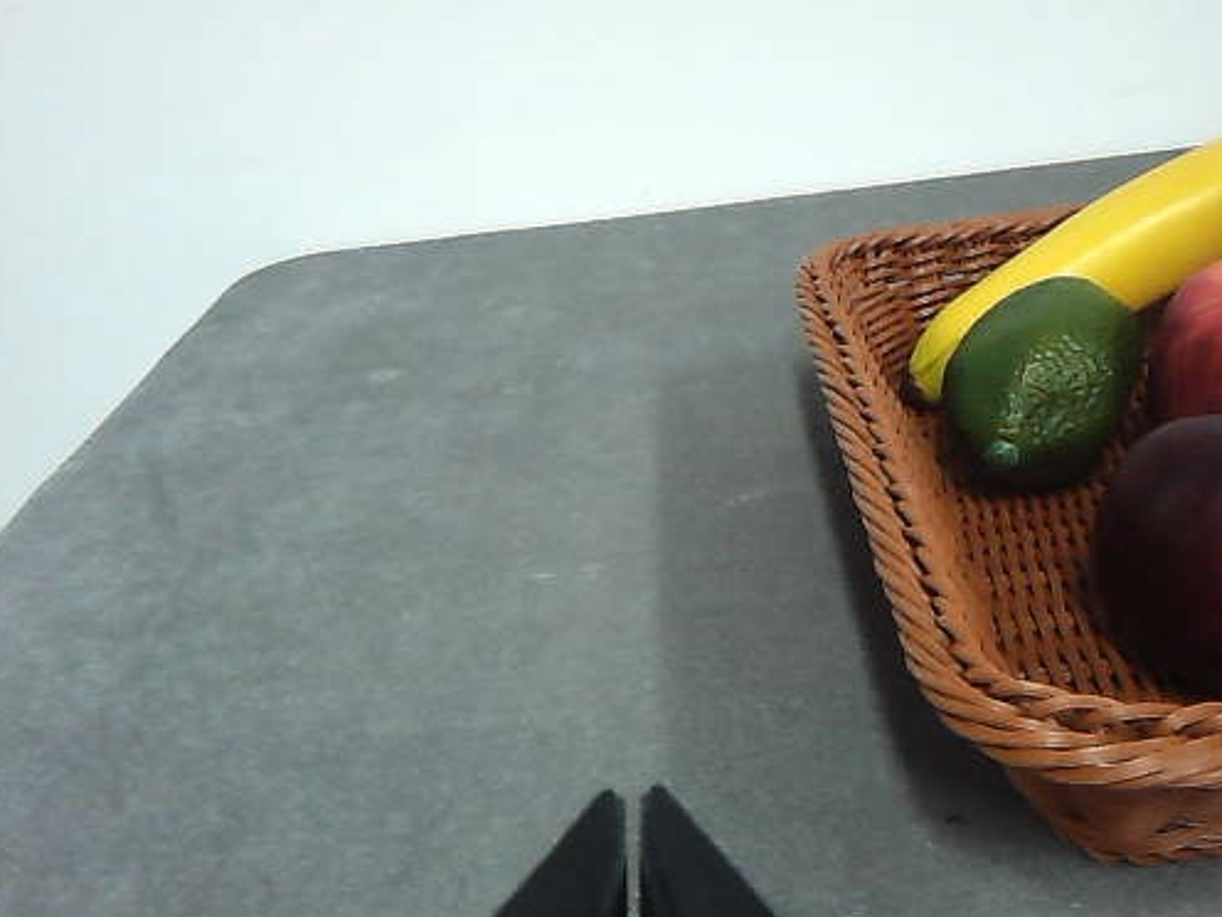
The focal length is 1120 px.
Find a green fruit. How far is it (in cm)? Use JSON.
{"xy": [1040, 378], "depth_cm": 33.5}
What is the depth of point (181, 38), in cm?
65.8
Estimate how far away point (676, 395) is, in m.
0.483
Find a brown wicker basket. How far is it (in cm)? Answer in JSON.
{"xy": [1144, 772], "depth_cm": 20.0}
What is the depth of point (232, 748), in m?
0.323
